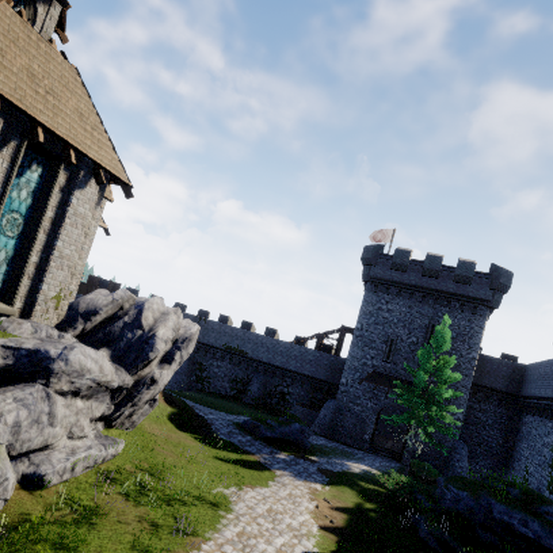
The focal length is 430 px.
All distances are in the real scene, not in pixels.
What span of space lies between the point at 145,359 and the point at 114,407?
2.09 m

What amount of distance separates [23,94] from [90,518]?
37.4ft

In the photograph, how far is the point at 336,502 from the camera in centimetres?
1937

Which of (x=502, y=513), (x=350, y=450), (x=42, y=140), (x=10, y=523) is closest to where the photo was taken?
(x=10, y=523)

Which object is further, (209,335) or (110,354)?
(209,335)

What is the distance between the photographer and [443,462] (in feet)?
109

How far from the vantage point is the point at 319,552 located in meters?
13.5

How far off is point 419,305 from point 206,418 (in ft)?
67.9

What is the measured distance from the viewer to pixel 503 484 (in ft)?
60.7

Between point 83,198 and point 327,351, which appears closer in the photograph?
point 83,198

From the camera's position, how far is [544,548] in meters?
15.3

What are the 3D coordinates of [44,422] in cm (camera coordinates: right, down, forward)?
(-592, 373, 1060)

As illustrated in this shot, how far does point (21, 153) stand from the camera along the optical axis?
484 inches

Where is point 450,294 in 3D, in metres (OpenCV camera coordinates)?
(14.18, 1.65, 36.04)

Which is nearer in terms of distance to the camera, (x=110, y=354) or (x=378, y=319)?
(x=110, y=354)

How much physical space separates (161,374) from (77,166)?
8068 mm

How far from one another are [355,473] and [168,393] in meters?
11.8

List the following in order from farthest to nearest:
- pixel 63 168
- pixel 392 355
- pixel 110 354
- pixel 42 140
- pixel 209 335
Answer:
pixel 209 335 → pixel 392 355 → pixel 110 354 → pixel 63 168 → pixel 42 140

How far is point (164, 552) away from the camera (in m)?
10.4

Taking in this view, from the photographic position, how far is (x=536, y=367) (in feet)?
105

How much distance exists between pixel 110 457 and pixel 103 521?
3156 millimetres

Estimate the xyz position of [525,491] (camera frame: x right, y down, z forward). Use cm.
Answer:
(1005, 878, 1748)

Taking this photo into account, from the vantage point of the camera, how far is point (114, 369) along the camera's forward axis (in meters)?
14.7
